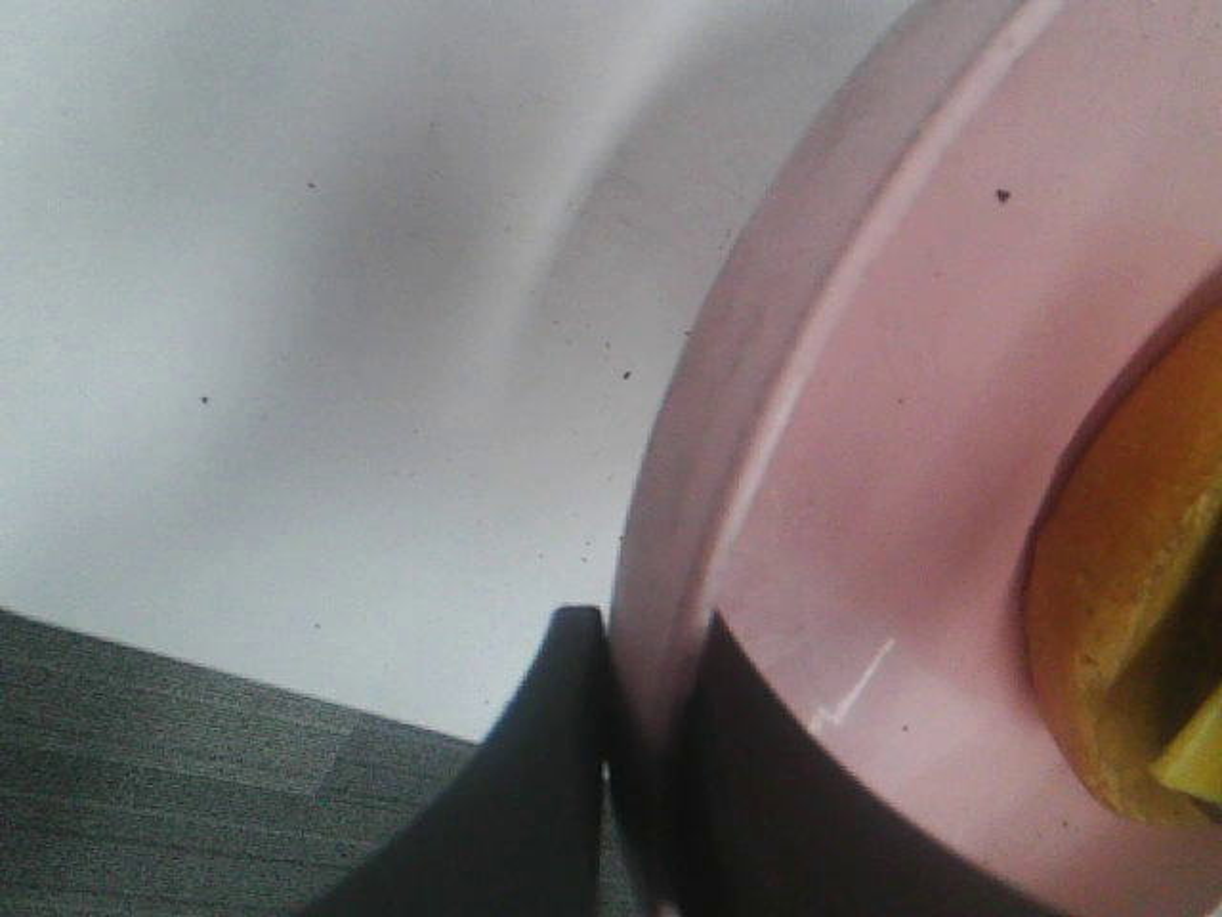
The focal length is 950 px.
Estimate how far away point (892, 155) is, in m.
0.079
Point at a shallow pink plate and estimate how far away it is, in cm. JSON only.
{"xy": [900, 480], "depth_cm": 13.2}
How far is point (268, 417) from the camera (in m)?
0.179
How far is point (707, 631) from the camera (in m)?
0.092
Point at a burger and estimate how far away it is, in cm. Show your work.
Pixel: (1142, 610)
Endpoints: (1120, 396), (1120, 814)
Size in the image = 814 - 396 = 418 px
True size ≈ 6.6 cm
Depth = focal length · true size / size in the image = 950 · 6.6 / 418 = 15.0 cm
